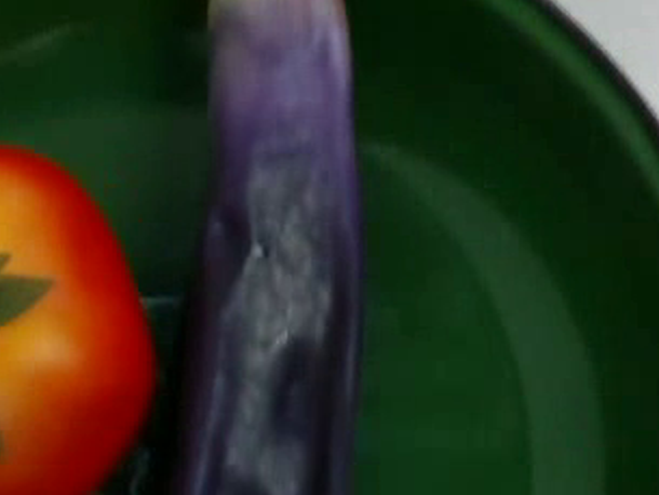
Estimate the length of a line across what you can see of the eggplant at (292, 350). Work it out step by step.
Actual size ~ 3.0 cm
Edges: (185, 339), (359, 358)
Size in pixels = sqrt((359 - 185)**2 + (358 - 339)**2) = 175 px
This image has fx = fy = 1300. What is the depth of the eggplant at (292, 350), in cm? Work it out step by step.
Distance = focal length * actual size / size in pixels = 1300 * 3.0 / 175 = 22.3 cm
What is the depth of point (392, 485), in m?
0.253
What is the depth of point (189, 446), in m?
0.216
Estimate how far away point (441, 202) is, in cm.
25.5
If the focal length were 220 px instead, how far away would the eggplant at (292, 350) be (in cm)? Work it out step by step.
Distance = focal length * actual size / size in pixels = 220 * 3.0 / 175 = 3.8 cm
